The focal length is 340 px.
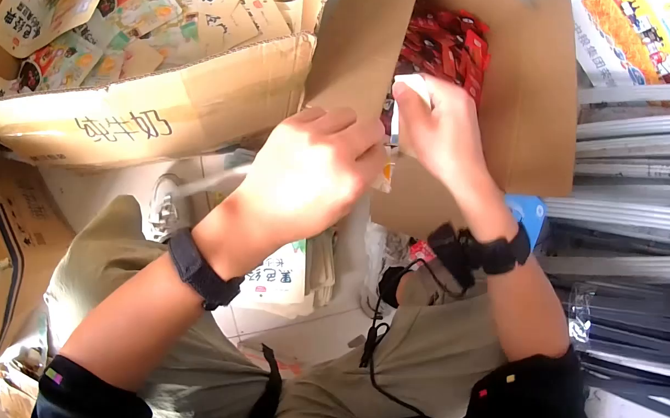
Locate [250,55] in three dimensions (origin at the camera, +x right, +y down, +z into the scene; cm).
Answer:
(-9.4, -17.6, 34.7)

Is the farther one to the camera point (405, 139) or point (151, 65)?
point (151, 65)

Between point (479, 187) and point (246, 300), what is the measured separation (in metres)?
0.61

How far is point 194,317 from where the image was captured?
8.92 inches

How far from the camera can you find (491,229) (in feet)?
0.91

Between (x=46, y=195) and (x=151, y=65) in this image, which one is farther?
(x=46, y=195)

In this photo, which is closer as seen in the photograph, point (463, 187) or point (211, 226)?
point (211, 226)

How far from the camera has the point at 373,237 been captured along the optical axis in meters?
0.81

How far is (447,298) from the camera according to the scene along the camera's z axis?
1.422 feet

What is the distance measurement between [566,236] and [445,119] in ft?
3.30

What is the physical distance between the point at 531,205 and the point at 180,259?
864 mm

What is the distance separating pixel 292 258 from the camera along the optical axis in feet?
2.36

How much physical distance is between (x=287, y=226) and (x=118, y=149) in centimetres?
40.0

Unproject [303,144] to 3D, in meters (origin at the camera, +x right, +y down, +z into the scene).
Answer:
(-0.021, -0.044, 0.224)

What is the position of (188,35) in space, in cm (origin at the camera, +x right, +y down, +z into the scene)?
(-26.3, -32.2, 51.6)

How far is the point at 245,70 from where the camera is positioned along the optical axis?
1.232ft

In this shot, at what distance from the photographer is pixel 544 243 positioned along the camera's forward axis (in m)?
0.98

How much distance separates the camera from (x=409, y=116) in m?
0.29

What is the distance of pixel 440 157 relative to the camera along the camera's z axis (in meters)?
0.28

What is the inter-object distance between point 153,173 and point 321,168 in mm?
679

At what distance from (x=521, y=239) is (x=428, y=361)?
0.23 meters

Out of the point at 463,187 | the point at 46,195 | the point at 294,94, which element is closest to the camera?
the point at 463,187

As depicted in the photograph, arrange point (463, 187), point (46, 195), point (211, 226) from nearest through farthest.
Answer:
point (211, 226)
point (463, 187)
point (46, 195)
